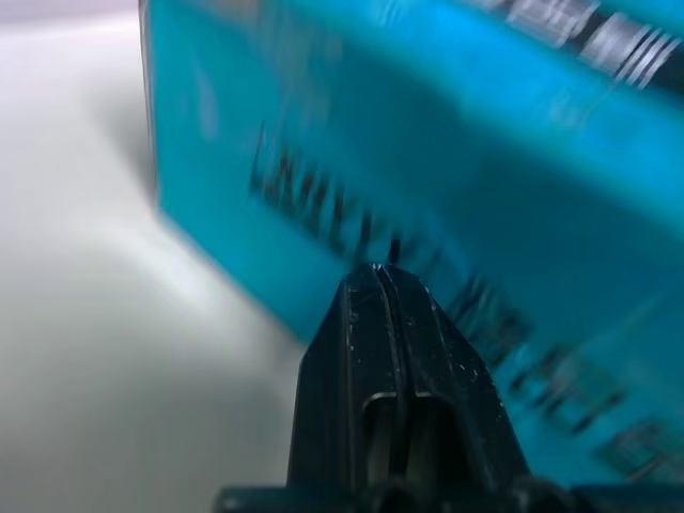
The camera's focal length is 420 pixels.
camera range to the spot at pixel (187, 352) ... 12.6 centimetres
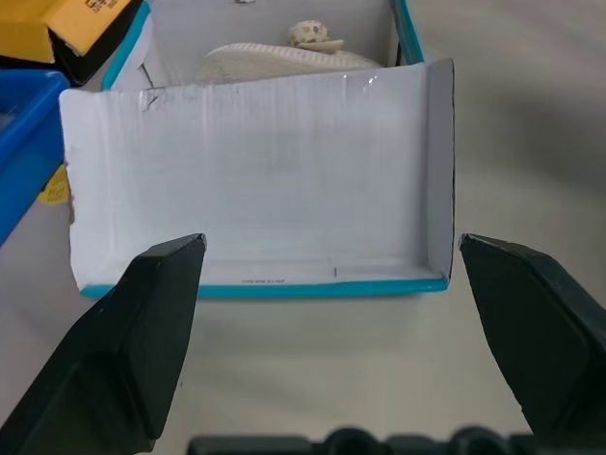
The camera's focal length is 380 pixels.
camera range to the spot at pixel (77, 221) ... 25.4 centimetres
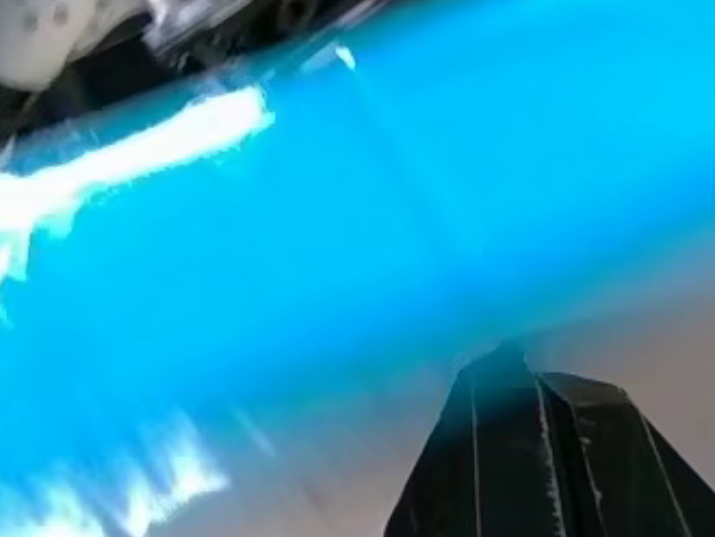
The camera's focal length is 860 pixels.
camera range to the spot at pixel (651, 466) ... 7.3 centimetres
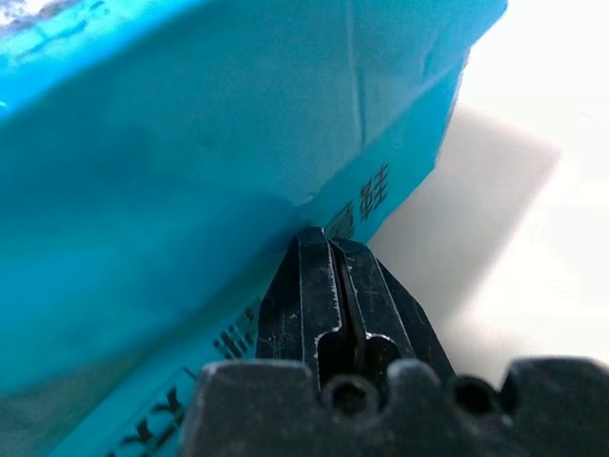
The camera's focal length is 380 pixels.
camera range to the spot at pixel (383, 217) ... 14.4 centimetres
